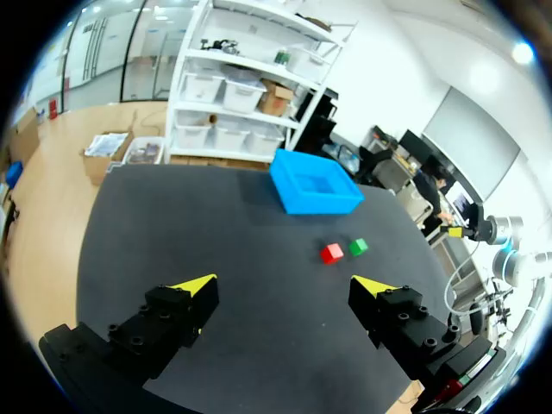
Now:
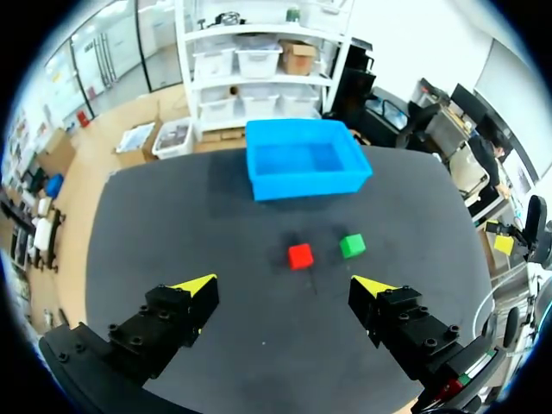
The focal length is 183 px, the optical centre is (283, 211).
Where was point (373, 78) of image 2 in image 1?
[333, 125]
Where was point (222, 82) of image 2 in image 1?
[203, 108]
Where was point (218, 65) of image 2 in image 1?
[204, 90]
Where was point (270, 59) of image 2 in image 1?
[254, 96]
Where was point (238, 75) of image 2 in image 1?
[219, 104]
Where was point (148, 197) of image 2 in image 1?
[178, 196]
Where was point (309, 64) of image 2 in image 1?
[284, 106]
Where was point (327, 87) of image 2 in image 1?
[292, 129]
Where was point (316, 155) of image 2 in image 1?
[316, 185]
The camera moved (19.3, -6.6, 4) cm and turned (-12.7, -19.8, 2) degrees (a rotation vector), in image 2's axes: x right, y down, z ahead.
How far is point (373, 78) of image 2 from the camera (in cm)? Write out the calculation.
Same point in image 1: (333, 125)
Lens distortion: too large to triangulate
Depth by eye ≈ 116.0 cm
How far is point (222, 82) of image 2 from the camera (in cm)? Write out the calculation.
Same point in image 1: (203, 108)
Lens distortion: too large to triangulate
Depth by eye ≈ 98.4 cm
